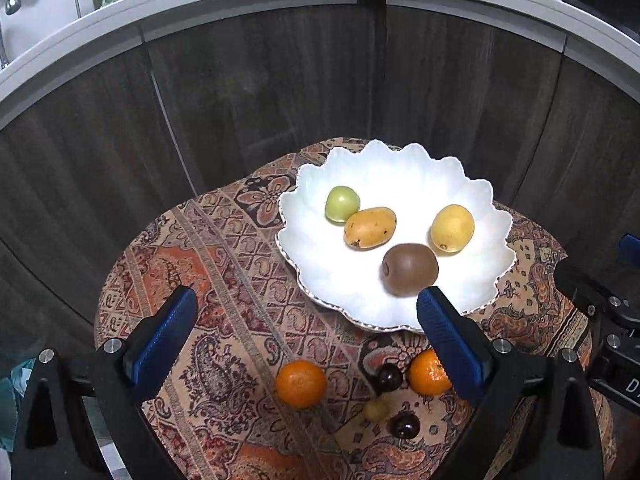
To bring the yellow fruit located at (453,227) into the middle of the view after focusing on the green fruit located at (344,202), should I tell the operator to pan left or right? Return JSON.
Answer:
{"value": "right"}
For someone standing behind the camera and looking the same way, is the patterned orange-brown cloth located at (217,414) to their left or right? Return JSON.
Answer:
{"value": "left"}
